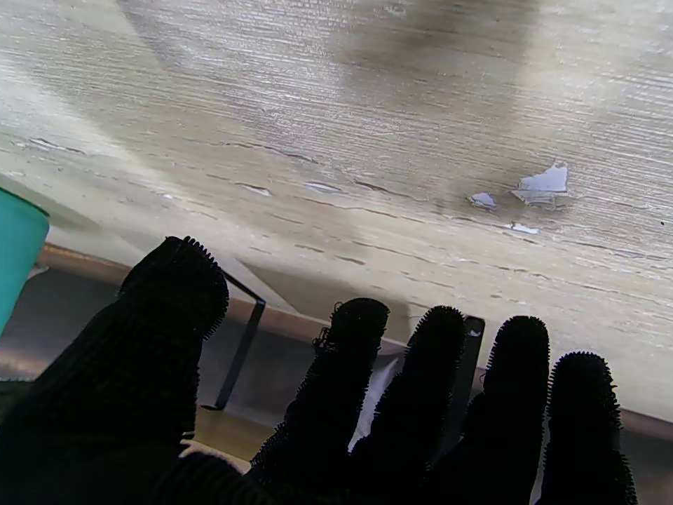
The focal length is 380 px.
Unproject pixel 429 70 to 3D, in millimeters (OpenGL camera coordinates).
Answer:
(23, 45, -96)

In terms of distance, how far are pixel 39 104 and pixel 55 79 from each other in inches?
1.53

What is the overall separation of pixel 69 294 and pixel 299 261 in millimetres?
458

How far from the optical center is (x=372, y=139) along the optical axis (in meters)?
0.130

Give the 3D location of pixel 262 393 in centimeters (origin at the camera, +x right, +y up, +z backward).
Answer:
(-9.9, -19.0, -51.8)

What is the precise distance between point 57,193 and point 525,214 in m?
0.391

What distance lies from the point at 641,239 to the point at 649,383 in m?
0.245

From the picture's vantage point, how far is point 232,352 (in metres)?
0.541

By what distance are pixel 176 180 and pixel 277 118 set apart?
0.121 meters

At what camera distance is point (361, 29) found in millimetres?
93

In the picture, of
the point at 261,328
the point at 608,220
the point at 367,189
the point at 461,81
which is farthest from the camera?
the point at 261,328

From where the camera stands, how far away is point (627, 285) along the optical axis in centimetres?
16.1

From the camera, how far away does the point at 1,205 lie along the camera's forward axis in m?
0.393

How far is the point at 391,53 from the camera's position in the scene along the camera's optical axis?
96 millimetres

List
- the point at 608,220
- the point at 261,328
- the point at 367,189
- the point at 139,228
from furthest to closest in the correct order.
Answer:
1. the point at 261,328
2. the point at 139,228
3. the point at 367,189
4. the point at 608,220

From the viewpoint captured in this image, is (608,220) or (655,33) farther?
(608,220)

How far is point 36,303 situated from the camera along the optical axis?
584 millimetres

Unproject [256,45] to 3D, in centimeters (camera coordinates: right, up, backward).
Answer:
(-2.2, 5.7, -10.9)

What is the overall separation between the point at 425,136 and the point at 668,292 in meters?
0.133

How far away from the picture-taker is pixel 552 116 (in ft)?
0.312

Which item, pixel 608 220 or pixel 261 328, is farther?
pixel 261 328

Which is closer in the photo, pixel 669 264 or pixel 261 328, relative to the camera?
pixel 669 264

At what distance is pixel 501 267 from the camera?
0.188 meters
